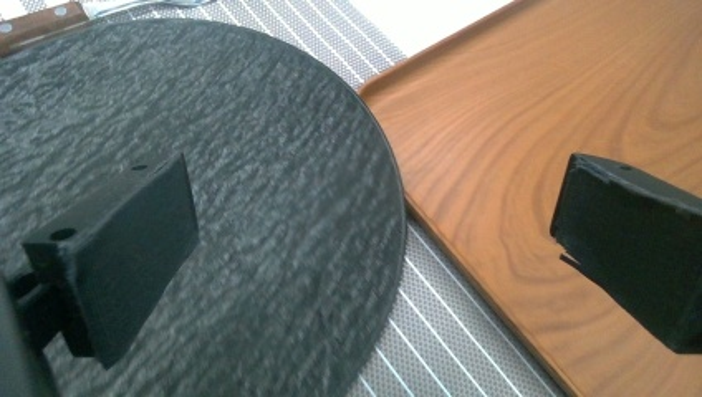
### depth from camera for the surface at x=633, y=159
Maybe 0.213 m.

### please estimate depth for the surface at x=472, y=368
Depth: 0.158 m.

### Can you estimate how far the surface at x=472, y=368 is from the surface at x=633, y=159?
Straight line: 0.161 m.

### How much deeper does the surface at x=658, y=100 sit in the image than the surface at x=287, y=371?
Approximately 0.105 m.

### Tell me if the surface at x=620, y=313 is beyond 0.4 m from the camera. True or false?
False

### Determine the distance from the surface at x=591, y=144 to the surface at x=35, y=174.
About 0.288 m, straight-line.

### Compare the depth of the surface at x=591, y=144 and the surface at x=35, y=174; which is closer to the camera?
The surface at x=35, y=174 is nearer the lens.

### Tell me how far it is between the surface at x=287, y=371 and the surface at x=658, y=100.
It comes to 0.282 m.

